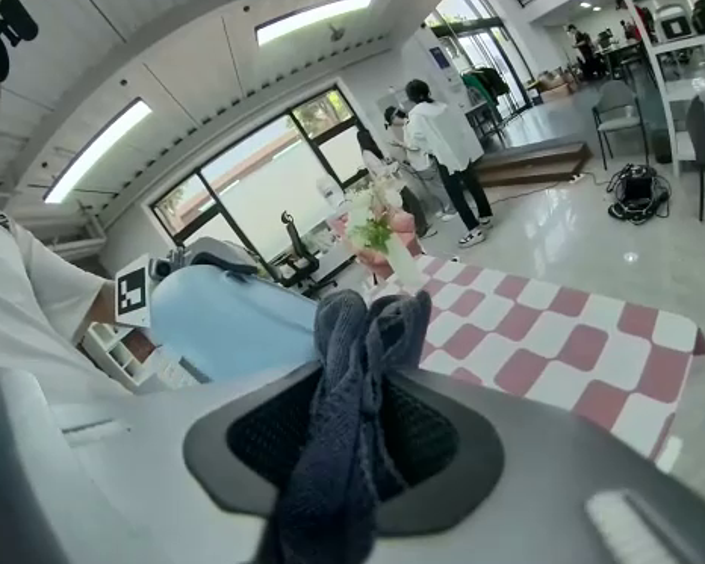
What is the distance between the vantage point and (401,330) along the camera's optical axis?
106mm

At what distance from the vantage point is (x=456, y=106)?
294.8 centimetres

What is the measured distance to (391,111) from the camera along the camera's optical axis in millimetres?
2334

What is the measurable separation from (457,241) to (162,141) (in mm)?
3824

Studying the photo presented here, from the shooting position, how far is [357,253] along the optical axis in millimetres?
2104

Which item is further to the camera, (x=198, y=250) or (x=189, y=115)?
(x=189, y=115)

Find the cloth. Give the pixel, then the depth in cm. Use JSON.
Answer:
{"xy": [347, 439], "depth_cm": 9.1}

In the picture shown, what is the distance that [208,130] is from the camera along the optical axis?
2.44 meters

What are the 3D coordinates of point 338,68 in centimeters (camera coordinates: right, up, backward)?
(-21.2, 325.6, -262.3)

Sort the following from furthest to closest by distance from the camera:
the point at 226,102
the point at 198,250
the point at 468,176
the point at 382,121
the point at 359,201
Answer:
the point at 382,121
the point at 226,102
the point at 468,176
the point at 359,201
the point at 198,250

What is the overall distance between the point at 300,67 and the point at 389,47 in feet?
5.39

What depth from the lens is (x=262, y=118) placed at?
106.59 inches

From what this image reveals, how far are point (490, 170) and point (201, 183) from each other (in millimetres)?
4300

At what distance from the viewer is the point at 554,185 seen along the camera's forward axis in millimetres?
1812

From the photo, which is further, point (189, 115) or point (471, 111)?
point (471, 111)

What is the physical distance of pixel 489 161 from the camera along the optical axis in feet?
9.20

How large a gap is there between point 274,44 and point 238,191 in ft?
6.84

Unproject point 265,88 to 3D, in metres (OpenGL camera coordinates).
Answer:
(-1.262, 2.746, -2.465)
